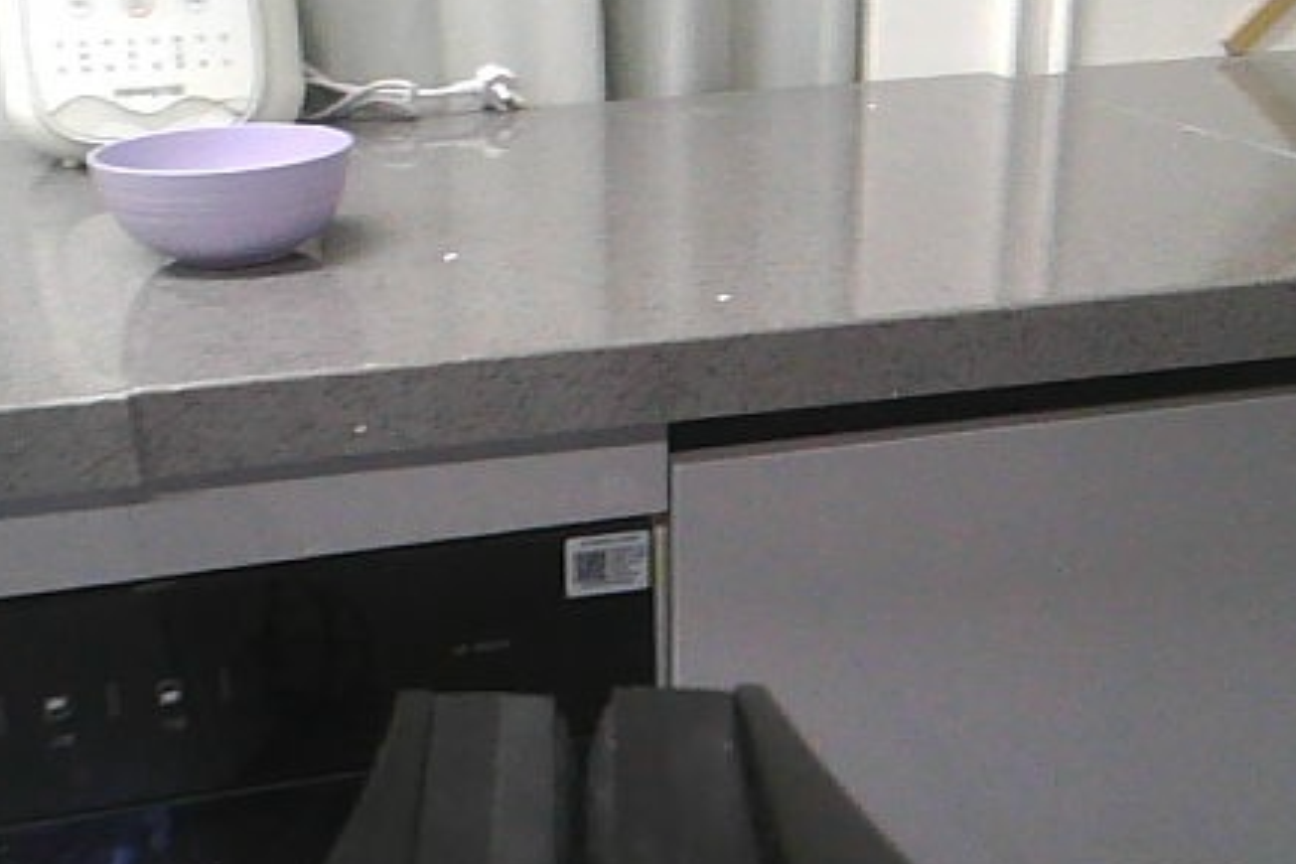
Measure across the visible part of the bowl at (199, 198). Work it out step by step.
Real size: about 11.5 cm
Edge pixels: (109, 207), (341, 186)
Apparent size = sqrt((341 - 109)^2 + (207 - 186)^2) = 233 px
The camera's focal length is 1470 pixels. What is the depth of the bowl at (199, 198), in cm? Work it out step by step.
Distance = focal length * real size / apparent size = 1470 * 11.5 / 233 = 72.6 cm
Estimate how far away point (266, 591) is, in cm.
65.3
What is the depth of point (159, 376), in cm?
61.2
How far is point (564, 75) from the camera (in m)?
1.23
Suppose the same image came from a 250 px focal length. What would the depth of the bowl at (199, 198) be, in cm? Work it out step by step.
Distance = focal length * real size / apparent size = 250 * 11.5 / 233 = 12.3 cm
